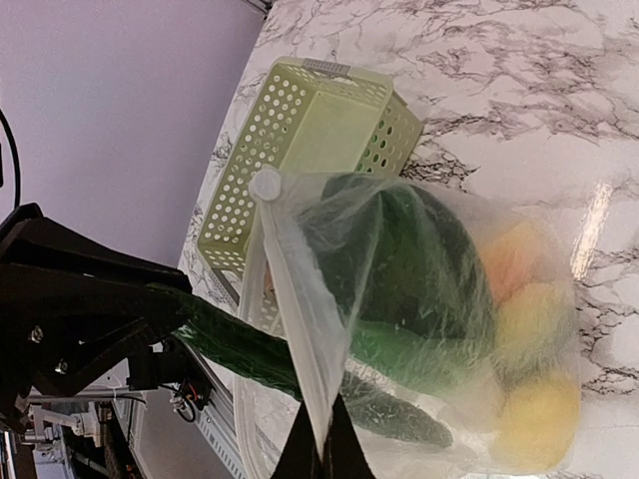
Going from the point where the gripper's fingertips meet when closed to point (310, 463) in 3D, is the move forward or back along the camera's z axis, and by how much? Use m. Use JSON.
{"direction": "back", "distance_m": 0.032}

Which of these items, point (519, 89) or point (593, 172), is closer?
point (593, 172)

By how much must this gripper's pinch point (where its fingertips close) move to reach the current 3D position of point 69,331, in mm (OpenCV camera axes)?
(-106, -11, 26)

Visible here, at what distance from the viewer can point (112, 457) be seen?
136.3cm

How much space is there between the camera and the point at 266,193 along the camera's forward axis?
155 mm

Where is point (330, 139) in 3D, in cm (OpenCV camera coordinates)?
(2.5, -12.6, 43.4)

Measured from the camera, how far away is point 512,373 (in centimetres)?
21.6

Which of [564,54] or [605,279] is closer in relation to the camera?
[605,279]

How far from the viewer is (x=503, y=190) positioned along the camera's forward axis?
27.9 centimetres

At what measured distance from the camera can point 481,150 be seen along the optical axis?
0.297 metres

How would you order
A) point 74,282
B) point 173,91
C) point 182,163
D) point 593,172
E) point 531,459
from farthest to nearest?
point 182,163, point 173,91, point 593,172, point 531,459, point 74,282

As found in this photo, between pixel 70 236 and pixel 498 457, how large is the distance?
31.5 cm

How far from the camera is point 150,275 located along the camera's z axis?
0.127 meters

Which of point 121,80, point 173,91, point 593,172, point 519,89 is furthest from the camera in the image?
point 173,91

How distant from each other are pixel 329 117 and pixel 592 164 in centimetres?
32.2

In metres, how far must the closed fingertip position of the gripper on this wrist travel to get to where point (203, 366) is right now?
0.548

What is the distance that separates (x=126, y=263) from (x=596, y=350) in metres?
0.322

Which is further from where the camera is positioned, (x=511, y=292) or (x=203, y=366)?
(x=203, y=366)

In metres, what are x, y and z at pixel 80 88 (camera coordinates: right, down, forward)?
(-0.435, -0.280, 0.506)

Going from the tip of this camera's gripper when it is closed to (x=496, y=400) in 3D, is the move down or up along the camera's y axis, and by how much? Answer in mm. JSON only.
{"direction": "down", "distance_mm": 72}

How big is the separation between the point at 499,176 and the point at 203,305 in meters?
0.278

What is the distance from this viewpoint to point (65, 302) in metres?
0.100

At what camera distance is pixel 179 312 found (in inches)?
4.84

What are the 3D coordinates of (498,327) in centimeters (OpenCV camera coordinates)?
(14.4, 7.0, 23.2)

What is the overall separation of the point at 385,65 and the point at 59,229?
39.9cm

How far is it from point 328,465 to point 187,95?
737 mm

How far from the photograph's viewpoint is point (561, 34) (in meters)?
0.239
